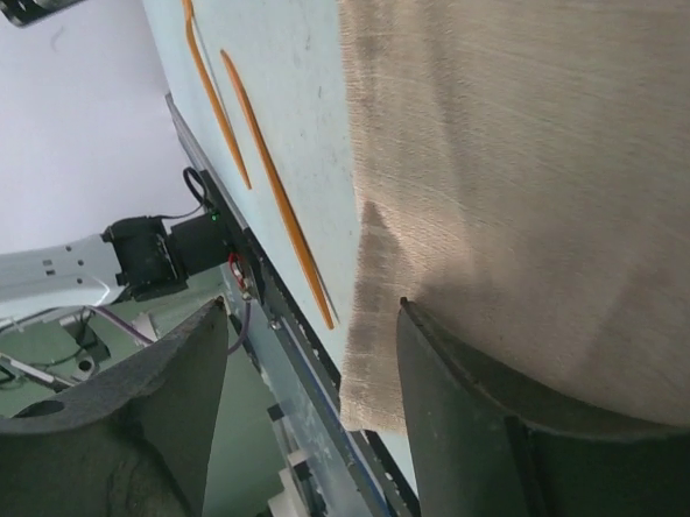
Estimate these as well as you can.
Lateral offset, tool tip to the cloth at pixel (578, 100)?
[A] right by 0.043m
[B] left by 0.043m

A

